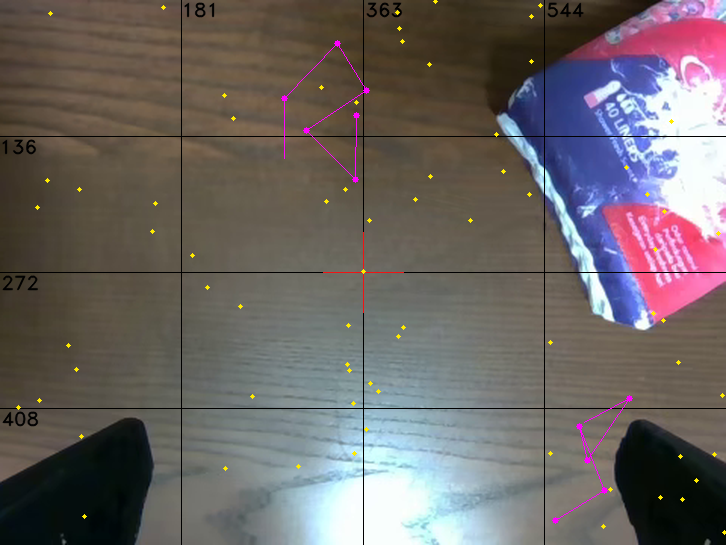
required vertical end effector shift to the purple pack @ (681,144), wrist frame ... up by 1.1 inches
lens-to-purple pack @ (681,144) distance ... 8.6 inches
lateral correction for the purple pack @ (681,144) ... right
